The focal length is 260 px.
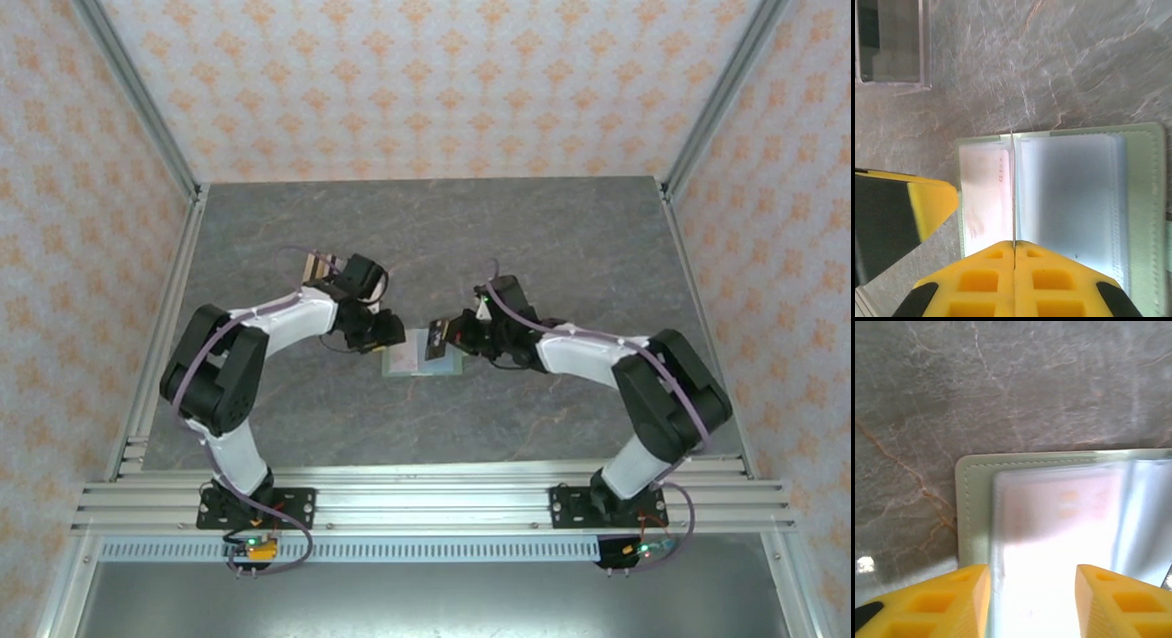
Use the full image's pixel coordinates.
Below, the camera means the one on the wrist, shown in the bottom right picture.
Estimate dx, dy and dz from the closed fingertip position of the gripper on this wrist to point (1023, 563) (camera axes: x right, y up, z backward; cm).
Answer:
(-0.3, -0.1, -2.0)

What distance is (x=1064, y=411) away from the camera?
101 mm

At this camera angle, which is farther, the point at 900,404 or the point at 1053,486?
the point at 1053,486

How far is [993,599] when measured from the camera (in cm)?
11.4

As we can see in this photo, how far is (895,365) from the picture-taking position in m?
0.077

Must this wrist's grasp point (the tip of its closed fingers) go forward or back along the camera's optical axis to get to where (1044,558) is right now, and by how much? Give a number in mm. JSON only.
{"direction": "forward", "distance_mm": 21}

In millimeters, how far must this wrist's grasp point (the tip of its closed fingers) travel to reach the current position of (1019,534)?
20

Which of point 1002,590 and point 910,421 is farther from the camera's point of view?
point 1002,590

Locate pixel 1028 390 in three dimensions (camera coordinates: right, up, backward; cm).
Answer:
(0.5, 3.2, -9.3)

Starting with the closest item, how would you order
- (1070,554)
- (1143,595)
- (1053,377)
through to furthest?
(1143,595) < (1053,377) < (1070,554)

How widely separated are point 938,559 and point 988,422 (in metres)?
0.055

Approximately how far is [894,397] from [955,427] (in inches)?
0.78

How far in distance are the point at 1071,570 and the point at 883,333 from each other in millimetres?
114

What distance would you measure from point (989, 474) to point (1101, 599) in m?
0.056

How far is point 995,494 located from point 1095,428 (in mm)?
50

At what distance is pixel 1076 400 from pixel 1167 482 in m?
0.066

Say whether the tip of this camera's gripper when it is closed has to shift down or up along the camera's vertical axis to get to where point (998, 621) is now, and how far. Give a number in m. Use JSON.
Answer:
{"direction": "down", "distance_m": 0.030}

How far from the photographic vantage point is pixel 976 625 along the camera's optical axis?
2.95 inches

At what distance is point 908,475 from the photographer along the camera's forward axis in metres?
0.088

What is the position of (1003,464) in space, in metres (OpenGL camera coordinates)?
(-0.003, 0.006, -0.099)

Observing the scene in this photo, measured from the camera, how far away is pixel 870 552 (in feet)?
0.299

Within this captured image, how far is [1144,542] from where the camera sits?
0.429 feet

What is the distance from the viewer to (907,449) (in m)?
0.085

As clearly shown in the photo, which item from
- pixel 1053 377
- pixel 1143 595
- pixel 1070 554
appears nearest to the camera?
pixel 1143 595

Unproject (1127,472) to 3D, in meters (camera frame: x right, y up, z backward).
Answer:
(0.052, 0.003, -0.115)

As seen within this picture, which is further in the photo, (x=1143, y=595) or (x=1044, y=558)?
(x=1044, y=558)

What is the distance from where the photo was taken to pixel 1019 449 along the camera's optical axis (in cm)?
9.9
